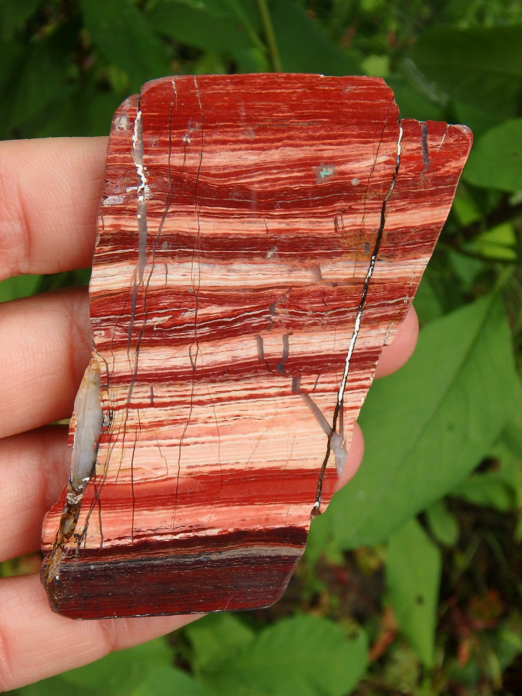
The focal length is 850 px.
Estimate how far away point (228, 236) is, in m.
0.112
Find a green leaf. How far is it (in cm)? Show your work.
Location: (414, 586)
Endpoints: (409, 522), (425, 665)
Span in the image = √((425 − 409)² + (665 − 522)²) = 144 px
True span ≈ 3.2 cm
Depth = focal length × true span ÷ span in the image = 850 × 3.2 ÷ 144 = 18.9 cm
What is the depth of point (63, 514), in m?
0.117
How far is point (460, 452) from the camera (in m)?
0.144
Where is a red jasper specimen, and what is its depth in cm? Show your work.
Location: (238, 329)
Endpoints: (134, 613), (330, 79)
Span in the image = √((330 − 134)² + (613 − 79)²) = 569 px
True span ≈ 7.7 cm
Depth = focal length × true span ÷ span in the image = 850 × 7.7 ÷ 569 = 11.5 cm
